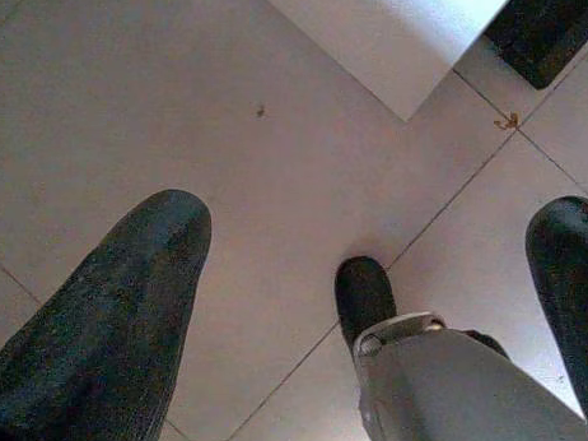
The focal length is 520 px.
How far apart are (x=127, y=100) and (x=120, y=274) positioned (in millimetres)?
619

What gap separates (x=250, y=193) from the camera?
25.08 inches

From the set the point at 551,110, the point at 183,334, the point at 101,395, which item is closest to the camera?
the point at 101,395

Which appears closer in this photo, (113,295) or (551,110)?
(113,295)

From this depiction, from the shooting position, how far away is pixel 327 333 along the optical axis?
63.4 cm

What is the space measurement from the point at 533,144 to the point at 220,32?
40.5 centimetres

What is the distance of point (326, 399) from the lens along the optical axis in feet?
2.08

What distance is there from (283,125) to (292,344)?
26.5cm

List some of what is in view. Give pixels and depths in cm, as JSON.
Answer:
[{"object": "tiled floor", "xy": [243, 151], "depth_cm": 63.4}]

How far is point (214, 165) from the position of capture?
2.096 ft

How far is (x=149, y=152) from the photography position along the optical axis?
645mm

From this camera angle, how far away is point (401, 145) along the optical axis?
61.9 cm

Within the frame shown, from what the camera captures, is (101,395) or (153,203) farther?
(153,203)

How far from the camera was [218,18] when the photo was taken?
2.086ft

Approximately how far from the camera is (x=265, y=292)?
641 mm

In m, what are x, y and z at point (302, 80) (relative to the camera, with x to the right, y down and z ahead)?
(0.011, -0.170, 0.628)

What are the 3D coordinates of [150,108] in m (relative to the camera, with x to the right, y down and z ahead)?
(-0.173, -0.136, 0.644)

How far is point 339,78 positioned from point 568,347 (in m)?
0.57
